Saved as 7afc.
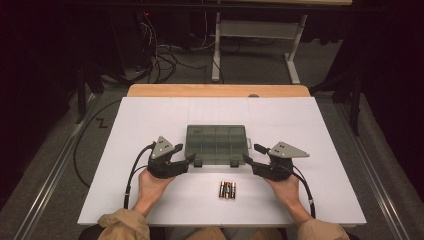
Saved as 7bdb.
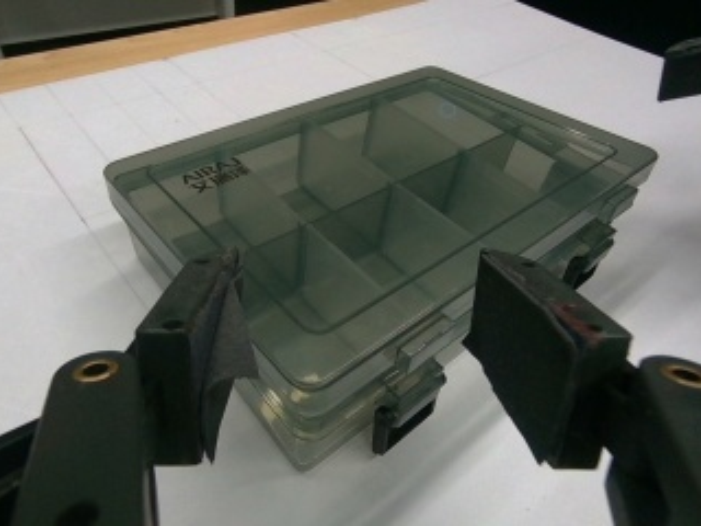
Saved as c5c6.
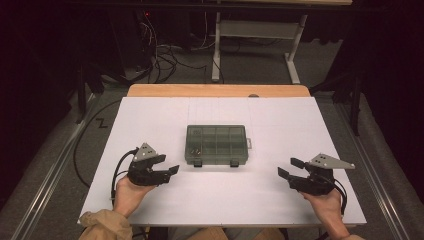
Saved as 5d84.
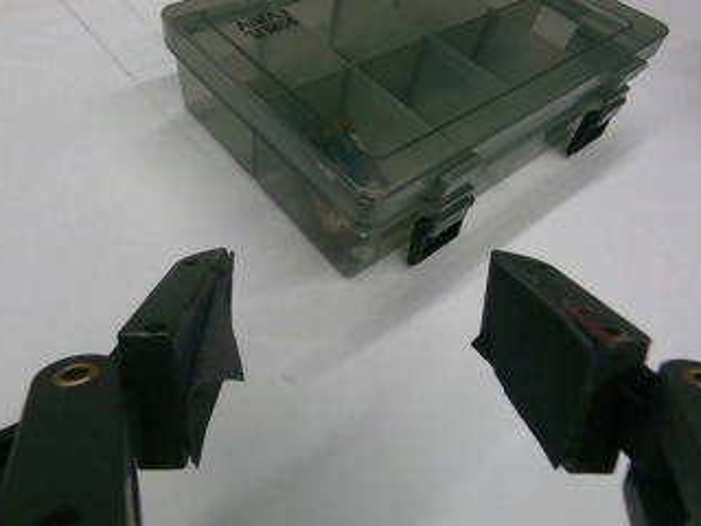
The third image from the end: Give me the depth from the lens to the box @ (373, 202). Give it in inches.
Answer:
I'd say 7.9 in.
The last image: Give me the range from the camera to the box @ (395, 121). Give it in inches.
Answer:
The camera is 7.3 in from the box @ (395, 121).
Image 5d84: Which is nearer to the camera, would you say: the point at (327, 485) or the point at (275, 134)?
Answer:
That would be the point at (327, 485).
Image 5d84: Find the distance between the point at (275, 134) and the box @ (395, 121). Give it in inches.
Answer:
Roughly 1.9 in.
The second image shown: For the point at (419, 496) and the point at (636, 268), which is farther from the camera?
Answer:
I think the point at (636, 268).
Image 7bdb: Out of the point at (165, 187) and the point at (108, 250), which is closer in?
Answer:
Going with the point at (165, 187).
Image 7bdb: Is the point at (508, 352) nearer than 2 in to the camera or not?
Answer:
No
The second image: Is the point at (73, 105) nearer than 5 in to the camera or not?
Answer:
No
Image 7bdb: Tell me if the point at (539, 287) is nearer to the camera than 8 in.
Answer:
Yes
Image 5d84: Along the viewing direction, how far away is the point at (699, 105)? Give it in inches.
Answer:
Depth: 11.9 in.
